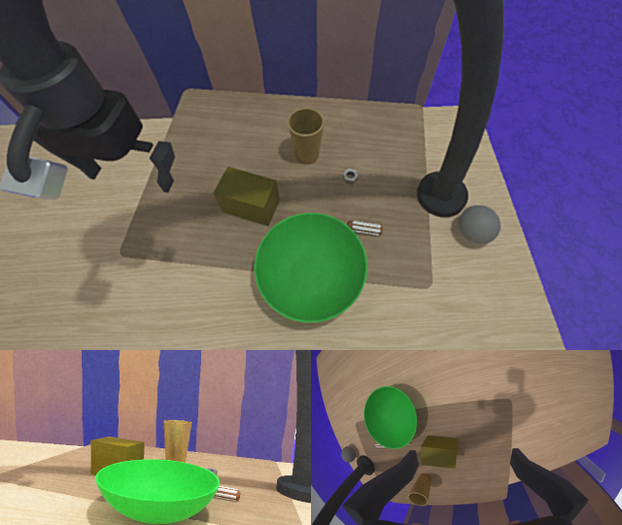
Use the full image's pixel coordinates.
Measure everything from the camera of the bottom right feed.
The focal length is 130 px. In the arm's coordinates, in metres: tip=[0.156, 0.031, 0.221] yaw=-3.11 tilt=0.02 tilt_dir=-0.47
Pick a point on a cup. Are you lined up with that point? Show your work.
Cup: pixel (420, 489)
Going straight down, the gripper lands at: (464, 407)
Offset right in the image ≈ -0.137 m
Offset up in the image ≈ -0.222 m
Image right, in the arm's axes = (cos(yaw), sin(yaw)) = (cos(-3.11), sin(-3.11)) = (-1.000, -0.032)
Image up, in the arm's axes = (-sin(yaw), cos(yaw)) = (0.032, -1.000)
Move = offset right × image right + offset up × image up = -0.137 × (-1.000, -0.032) + (-0.222) × (0.032, -1.000) = (0.130, 0.226) m
Goal = tip + move = (0.156, 0.031) + (0.130, 0.226) = (0.286, 0.257) m
Length of the move = √(0.130² + 0.226²) = 0.261 m
Lined up (within 0.02 m)? 0.261 ≥ 0.02, so no
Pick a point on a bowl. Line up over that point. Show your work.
Bowl: pixel (390, 417)
Going straight down, the gripper lands at: (464, 407)
Offset right in the image ≈ -0.230 m
Offset up in the image ≈ -0.018 m
Image right, in the arm's axes = (cos(yaw), sin(yaw)) = (cos(-3.11), sin(-3.11)) = (-1.000, -0.032)
Image up, in the arm's axes = (-sin(yaw), cos(yaw)) = (0.032, -1.000)
Move = offset right × image right + offset up × image up = -0.230 × (-1.000, -0.032) + (-0.018) × (0.032, -1.000) = (0.229, 0.025) m
Goal = tip + move = (0.156, 0.031) + (0.229, 0.025) = (0.385, 0.056) m
Length of the move = √(0.229² + 0.025²) = 0.230 m
Lined up before the move (within 0.02 m)? 0.230 ≥ 0.02, so no
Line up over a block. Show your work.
Block: pixel (439, 451)
Going straight down, the gripper lands at: (464, 407)
Offset right in the image ≈ -0.065 m
Offset up in the image ≈ -0.098 m
Image right, in the arm's axes = (cos(yaw), sin(yaw)) = (cos(-3.11), sin(-3.11)) = (-1.000, -0.032)
Image up, in the arm's axes = (-sin(yaw), cos(yaw)) = (0.032, -1.000)
Move = offset right × image right + offset up × image up = -0.065 × (-1.000, -0.032) + (-0.098) × (0.032, -1.000) = (0.062, 0.100) m
Goal = tip + move = (0.156, 0.031) + (0.062, 0.100) = (0.218, 0.131) m
Length of the move = √(0.062² + 0.100²) = 0.118 m
Lined up before the move (within 0.02 m)? 0.118 ≥ 0.02, so no
